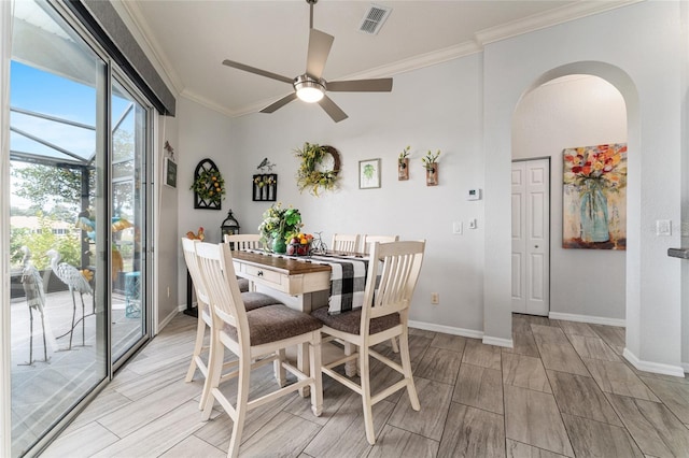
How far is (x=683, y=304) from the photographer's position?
202 centimetres

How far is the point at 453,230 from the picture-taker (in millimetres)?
2811

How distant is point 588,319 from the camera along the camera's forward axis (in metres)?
3.13

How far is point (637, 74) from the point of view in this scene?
2.10m

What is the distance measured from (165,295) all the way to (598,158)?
4.96m

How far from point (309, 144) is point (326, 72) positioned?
2.81 ft

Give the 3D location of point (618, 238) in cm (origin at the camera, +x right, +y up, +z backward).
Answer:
(296, -10, -303)

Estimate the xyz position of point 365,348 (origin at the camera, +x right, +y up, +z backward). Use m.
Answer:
(0.11, -0.64, -1.49)

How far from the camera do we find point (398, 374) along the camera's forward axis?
2.02 m

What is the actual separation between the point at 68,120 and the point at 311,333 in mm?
1878

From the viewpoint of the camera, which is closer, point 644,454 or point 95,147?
point 644,454

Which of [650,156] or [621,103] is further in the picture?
[621,103]

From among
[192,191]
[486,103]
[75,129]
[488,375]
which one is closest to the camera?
[75,129]

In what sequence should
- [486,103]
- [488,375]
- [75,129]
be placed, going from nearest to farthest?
[75,129]
[488,375]
[486,103]

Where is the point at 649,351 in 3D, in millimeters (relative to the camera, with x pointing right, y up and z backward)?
(2263, -906, -2080)

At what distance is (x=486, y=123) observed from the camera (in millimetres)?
2572

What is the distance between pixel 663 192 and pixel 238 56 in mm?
3848

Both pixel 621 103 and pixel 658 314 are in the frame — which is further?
pixel 621 103

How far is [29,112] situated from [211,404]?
1.76 metres

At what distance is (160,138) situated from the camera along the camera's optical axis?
2.89 m

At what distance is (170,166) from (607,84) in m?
4.90

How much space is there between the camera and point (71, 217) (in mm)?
1652

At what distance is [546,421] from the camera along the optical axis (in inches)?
60.5
